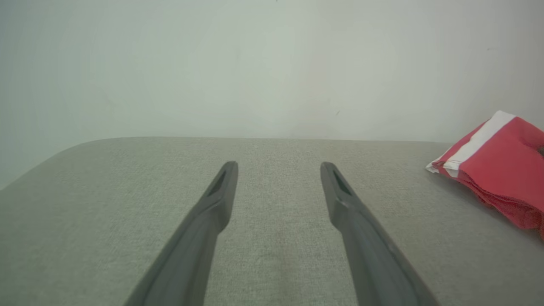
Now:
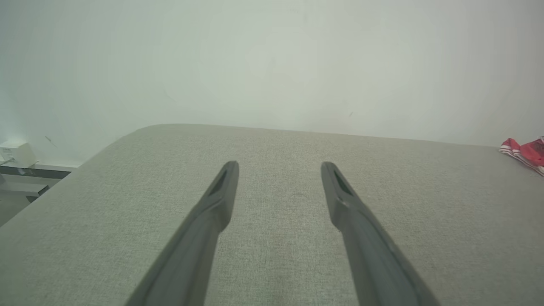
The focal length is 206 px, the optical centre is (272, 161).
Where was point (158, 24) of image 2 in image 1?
[91, 12]
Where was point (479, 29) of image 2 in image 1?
[478, 11]
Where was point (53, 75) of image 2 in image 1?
out of view
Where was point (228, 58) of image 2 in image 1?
[184, 52]
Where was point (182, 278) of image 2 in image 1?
on the gripper
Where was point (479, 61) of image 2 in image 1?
[478, 48]
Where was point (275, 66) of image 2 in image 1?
[244, 60]
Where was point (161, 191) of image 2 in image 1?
[54, 263]
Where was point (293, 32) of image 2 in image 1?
[262, 17]
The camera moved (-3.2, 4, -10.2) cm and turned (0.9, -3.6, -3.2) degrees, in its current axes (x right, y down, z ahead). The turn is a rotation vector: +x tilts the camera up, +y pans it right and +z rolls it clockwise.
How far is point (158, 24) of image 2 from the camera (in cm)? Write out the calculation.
Match in image 1: (91, 12)
Lens distortion: too large to triangulate
Depth ≈ 53.3 cm
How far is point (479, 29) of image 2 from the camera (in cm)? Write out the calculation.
Match in image 1: (478, 11)
Lens distortion: too large to triangulate
Depth ≈ 52.9 cm
